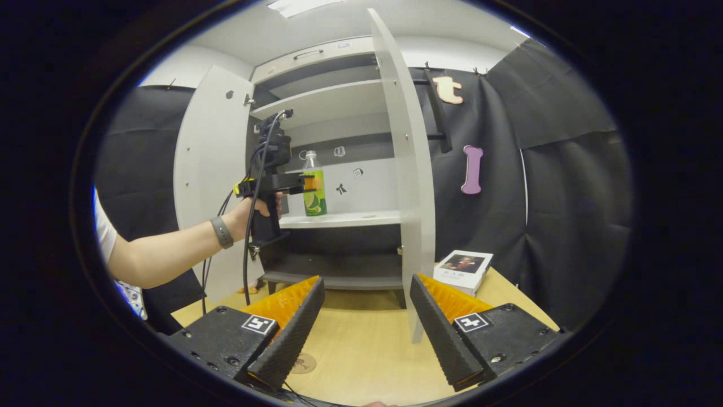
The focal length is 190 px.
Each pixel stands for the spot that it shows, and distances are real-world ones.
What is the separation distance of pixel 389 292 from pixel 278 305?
617mm

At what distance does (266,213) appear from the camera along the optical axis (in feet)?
0.934

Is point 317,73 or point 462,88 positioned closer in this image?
point 317,73

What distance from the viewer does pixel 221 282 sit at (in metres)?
0.350

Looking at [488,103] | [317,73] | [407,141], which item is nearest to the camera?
[407,141]

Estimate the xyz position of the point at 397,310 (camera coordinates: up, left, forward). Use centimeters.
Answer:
(-38.3, -11.5, 50.1)

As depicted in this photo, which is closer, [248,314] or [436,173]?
[248,314]

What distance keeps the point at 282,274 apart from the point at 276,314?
57.3 centimetres

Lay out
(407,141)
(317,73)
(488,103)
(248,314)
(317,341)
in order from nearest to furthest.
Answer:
(248,314) → (407,141) → (317,341) → (317,73) → (488,103)

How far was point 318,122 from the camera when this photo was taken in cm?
66.1

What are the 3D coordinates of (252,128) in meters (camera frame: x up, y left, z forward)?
(0.313, 0.383, 0.487)

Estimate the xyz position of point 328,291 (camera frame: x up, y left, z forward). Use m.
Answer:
(-0.385, 0.137, 0.653)

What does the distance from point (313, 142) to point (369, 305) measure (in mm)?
737

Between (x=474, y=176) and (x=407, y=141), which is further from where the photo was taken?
(x=474, y=176)

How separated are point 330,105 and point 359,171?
304 mm

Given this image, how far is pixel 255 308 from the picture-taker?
0.084 m

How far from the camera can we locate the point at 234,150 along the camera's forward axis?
42.5cm

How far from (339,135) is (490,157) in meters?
0.809

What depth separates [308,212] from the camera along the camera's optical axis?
1.801 feet

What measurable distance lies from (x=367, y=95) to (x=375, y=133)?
0.605 feet

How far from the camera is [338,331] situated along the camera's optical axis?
420mm

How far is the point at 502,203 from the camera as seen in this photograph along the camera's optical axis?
31.81 inches

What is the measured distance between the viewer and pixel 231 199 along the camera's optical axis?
0.430 metres
